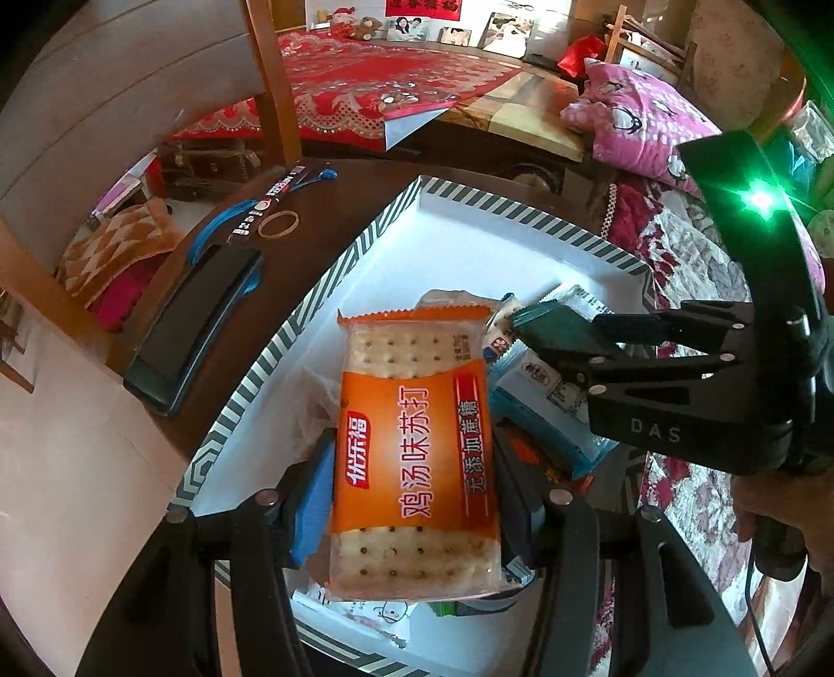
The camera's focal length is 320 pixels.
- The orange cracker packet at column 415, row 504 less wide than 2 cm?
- no
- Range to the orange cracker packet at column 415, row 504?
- 0.093 m from the camera.
